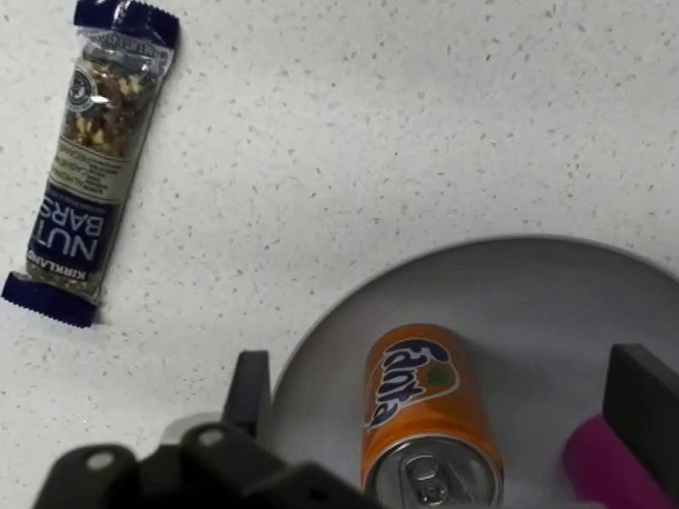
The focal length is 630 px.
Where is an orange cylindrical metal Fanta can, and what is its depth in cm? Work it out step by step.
Position in the image: (431, 462)
Edge pixels: (363, 426), (484, 410)
Apparent size = √((484 − 363)² + (426 − 410)²) = 122 px
Physical size ≈ 5.1 cm
Depth = focal length × physical size ÷ apparent size = 630 × 5.1 ÷ 122 = 26.3 cm
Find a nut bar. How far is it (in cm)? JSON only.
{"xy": [126, 31], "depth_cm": 28.0}
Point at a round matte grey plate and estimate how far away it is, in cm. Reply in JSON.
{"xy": [542, 297], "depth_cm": 32.1}
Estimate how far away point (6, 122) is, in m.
0.303
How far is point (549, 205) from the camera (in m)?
0.303
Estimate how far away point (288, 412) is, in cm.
35.6
